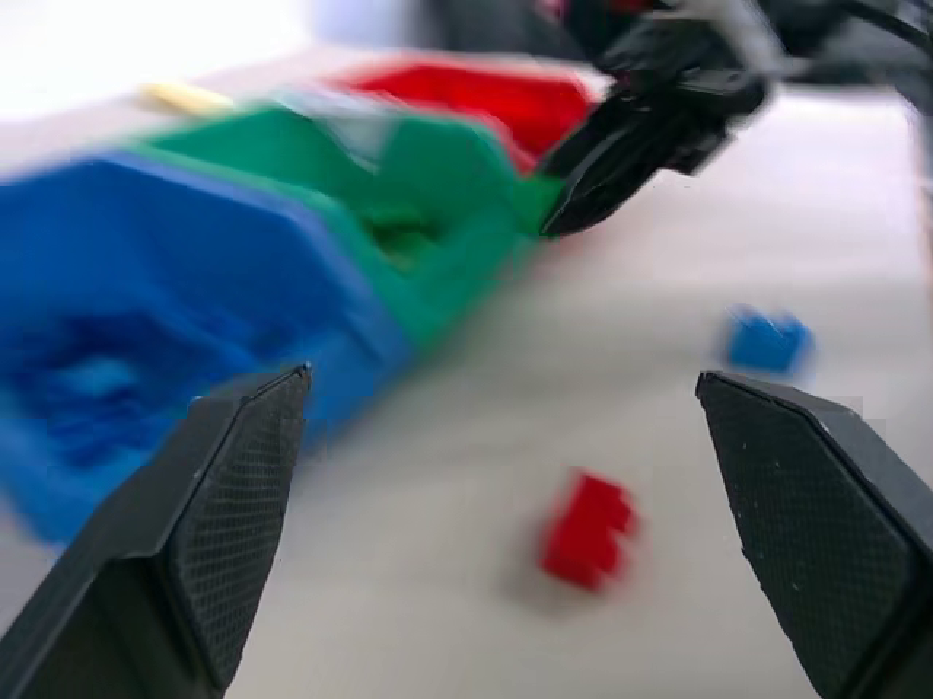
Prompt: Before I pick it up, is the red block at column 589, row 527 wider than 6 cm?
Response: no

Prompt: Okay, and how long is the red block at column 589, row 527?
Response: 3.6 cm

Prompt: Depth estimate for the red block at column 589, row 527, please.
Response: 18.1 cm

